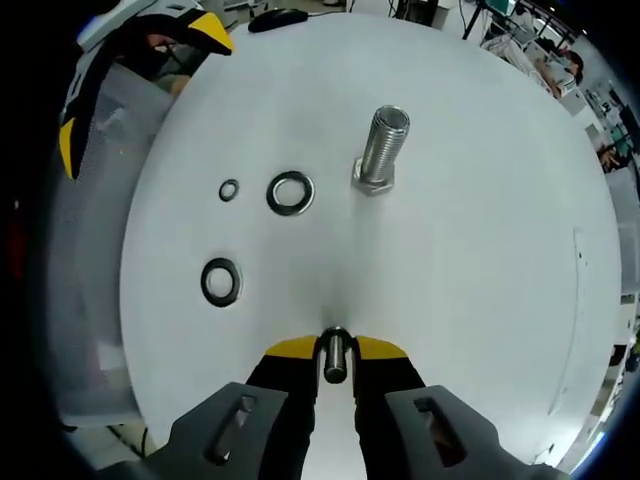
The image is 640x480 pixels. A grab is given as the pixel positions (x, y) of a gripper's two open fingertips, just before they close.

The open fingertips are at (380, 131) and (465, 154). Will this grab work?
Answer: No

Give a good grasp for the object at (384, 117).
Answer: [[349, 133], [413, 175]]

